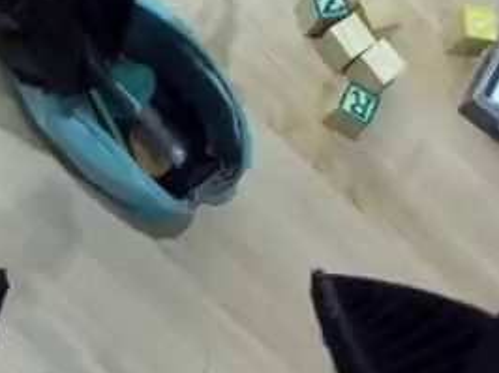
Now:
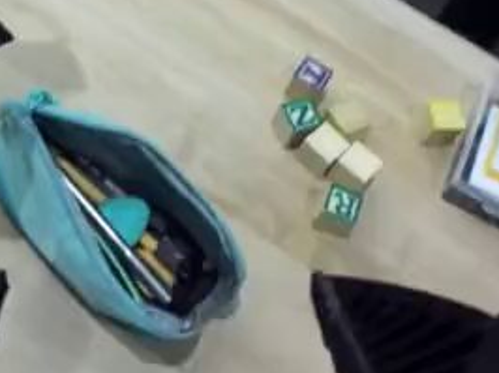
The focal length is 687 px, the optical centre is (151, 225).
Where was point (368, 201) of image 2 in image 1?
[384, 104]
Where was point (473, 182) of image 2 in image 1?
[495, 99]
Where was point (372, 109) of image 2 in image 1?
[403, 6]
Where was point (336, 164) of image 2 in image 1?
[358, 60]
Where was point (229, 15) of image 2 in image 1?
out of view
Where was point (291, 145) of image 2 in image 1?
[314, 33]
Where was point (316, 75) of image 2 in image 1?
out of view
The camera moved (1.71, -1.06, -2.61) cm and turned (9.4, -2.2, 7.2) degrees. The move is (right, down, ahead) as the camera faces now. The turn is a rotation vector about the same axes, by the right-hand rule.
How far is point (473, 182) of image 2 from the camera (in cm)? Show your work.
Same point in image 1: (495, 99)
Lens distortion: small
With the camera's turn undone = (495, 99) rotated by (-9.4, 2.2, -7.2) degrees = (509, 168)
Parallax in x = 509 - 473 = 36 px
Pixels from centre = 509 - 151 = 358 px
Depth = (focal length × move right - pixels from centre × move ahead) / parallax = (687 × 1.71 - 358 × (-2.61)) / 36 = (1174.77 - (-934.38)) / 36 = 2109.15 / 36 = 58.6 cm
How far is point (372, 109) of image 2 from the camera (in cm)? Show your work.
Same point in image 1: (403, 6)
Lens distortion: small
With the camera's turn undone = (403, 6) rotated by (-9.4, 2.2, -7.2) degrees = (400, 92)
Parallax in x = 400 - 372 = 28 px
Pixels from centre = 400 - 151 = 249 px
Depth = (focal length × move right - pixels from centre × move ahead) / parallax = (687 × 1.71 - 249 × (-2.61)) / 28 = (1174.77 - (-649.89)) / 28 = 1824.66 / 28 = 65.2 cm
